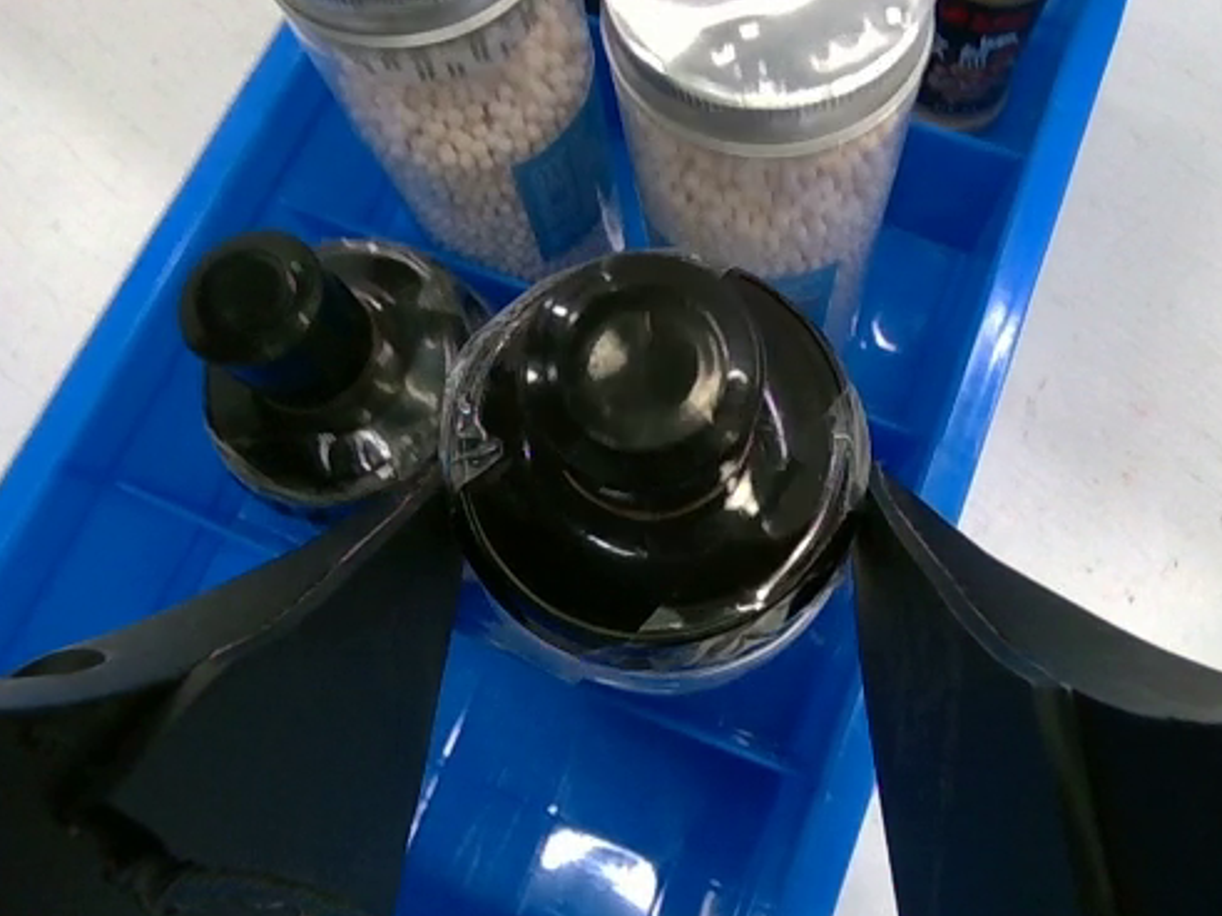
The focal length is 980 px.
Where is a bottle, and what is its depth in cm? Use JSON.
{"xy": [327, 344], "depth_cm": 16.2}
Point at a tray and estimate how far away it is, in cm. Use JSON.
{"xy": [596, 825], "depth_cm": 26.1}
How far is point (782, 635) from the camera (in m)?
0.129
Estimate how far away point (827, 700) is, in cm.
22.1
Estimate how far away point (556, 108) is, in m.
0.213
